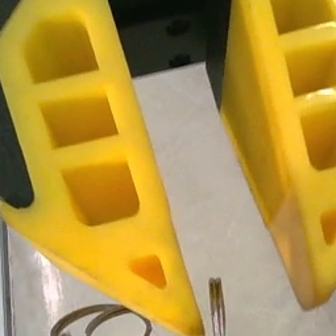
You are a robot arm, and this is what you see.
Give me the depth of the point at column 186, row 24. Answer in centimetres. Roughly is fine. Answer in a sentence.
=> The estimated depth of the point at column 186, row 24 from the camera is 13 centimetres.
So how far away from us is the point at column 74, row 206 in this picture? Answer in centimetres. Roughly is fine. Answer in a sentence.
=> Along the camera's viewing axis, the point at column 74, row 206 is 9 centimetres out.
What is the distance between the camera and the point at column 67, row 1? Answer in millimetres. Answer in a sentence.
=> From the viewpoint of this photo, the point at column 67, row 1 is 87 millimetres away.
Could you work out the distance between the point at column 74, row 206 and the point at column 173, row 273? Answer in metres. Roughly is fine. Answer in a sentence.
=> From the point at column 74, row 206 to the point at column 173, row 273 it is 0.02 metres.
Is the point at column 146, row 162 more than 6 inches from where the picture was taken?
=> no
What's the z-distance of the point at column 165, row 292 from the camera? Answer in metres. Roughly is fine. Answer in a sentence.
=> The estimated depth of the point at column 165, row 292 from the camera is 0.08 metres.
